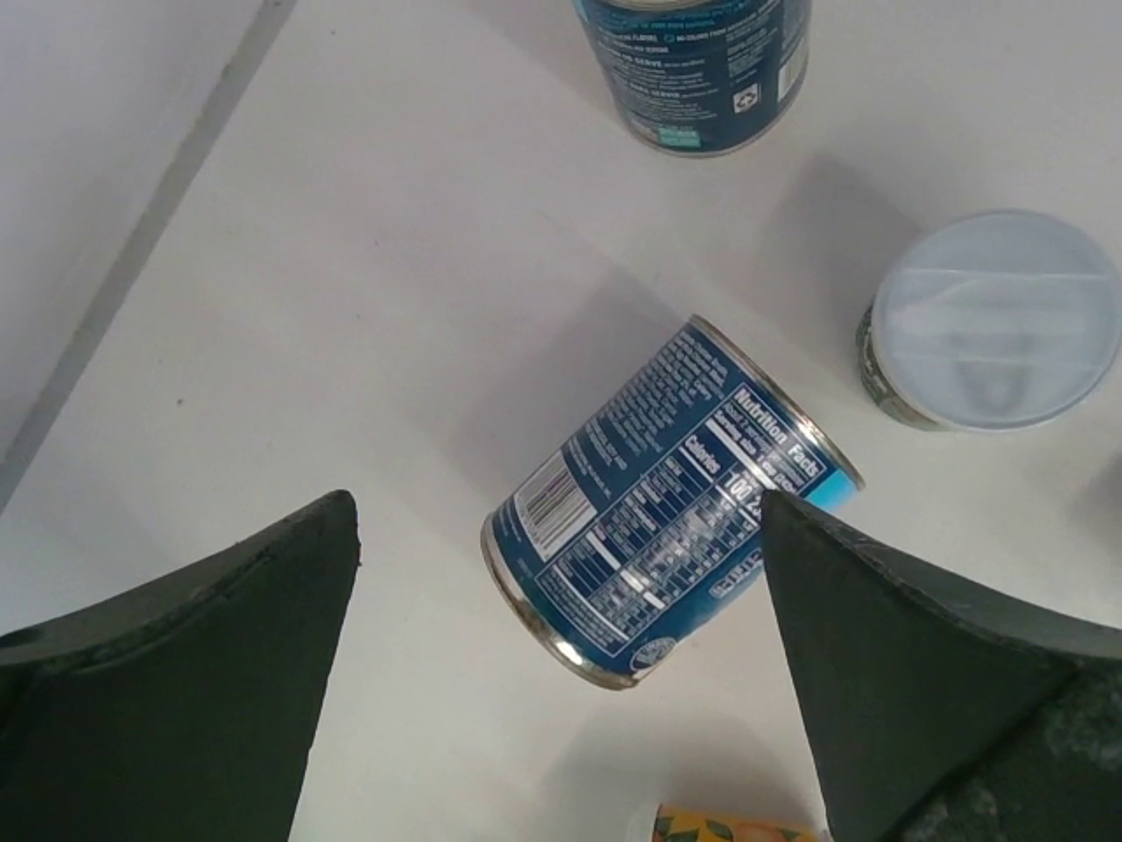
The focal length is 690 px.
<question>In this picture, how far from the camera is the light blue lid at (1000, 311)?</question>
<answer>8 in.</answer>
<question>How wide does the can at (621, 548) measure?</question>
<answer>3 in.</answer>
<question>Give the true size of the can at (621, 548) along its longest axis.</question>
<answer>4 in.</answer>
